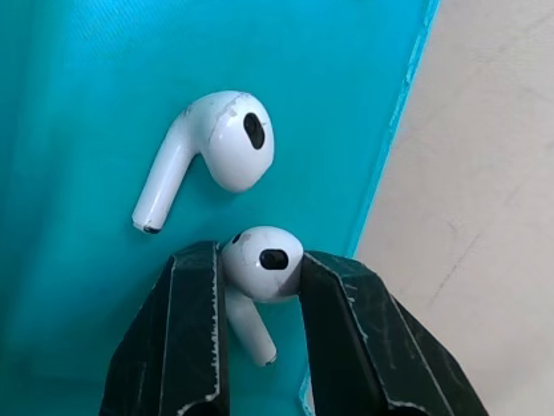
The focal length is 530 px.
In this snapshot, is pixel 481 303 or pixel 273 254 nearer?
pixel 273 254

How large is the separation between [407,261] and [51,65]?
8.4 centimetres

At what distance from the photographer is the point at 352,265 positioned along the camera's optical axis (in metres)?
0.09

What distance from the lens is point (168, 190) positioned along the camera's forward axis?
0.09 metres

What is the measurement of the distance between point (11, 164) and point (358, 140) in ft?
0.22

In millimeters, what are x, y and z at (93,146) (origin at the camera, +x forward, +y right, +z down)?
(94, -33, -11)

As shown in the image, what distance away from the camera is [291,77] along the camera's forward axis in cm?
10.0

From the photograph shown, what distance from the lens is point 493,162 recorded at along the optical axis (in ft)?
0.39

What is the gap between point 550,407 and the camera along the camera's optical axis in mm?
146

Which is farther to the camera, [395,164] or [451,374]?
[395,164]

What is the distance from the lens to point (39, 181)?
9.3 centimetres

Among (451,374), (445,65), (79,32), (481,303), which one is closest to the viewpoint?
(451,374)

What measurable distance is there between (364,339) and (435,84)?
0.06m

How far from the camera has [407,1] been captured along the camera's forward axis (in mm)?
103

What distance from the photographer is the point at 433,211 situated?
119 millimetres

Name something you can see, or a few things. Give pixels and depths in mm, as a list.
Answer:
- earbud [259,271]: 94 mm

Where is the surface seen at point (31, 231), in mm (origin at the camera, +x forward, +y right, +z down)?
(94, -46, 4)
